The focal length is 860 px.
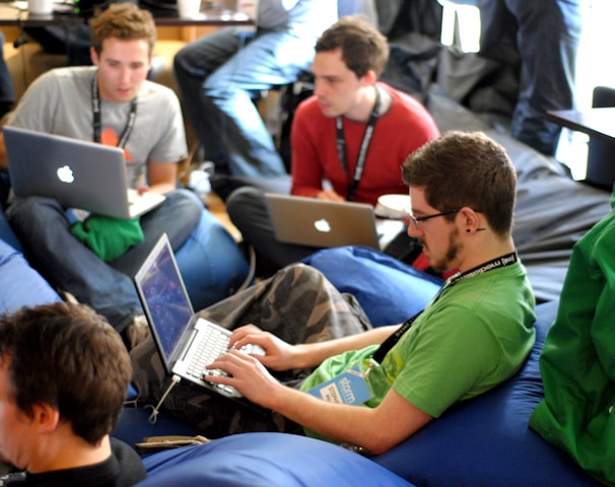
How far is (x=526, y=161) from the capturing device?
3.70 meters

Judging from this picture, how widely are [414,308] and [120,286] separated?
0.97 meters

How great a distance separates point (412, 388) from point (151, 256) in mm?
734

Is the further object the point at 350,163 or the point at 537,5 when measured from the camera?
the point at 537,5

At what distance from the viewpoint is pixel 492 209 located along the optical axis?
1.69 m

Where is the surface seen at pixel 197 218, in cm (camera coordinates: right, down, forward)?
(-40, -9, 315)

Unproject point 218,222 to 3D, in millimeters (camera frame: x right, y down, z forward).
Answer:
(-345, -81, 3334)

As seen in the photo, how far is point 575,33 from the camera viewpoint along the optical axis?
395 centimetres

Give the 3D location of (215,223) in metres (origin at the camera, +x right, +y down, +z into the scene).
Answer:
(-0.35, -0.08, 3.28)

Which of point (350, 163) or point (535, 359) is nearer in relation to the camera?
point (535, 359)

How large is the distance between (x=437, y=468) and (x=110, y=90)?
1.97m

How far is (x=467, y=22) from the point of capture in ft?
15.4

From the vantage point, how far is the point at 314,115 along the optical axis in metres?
3.24

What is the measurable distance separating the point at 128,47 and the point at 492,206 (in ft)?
5.72

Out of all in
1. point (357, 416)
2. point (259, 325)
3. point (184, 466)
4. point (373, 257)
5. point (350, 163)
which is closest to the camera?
point (184, 466)

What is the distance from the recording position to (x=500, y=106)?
4496 mm

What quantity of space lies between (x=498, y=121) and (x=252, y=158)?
1.30 m

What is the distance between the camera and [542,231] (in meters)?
2.99

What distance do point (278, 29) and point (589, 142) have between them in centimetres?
197

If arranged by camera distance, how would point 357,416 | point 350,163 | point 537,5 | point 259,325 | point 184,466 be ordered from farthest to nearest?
1. point 537,5
2. point 350,163
3. point 259,325
4. point 357,416
5. point 184,466

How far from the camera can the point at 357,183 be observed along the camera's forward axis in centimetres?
317

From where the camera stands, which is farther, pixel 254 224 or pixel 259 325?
pixel 254 224

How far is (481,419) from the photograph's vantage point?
165 centimetres
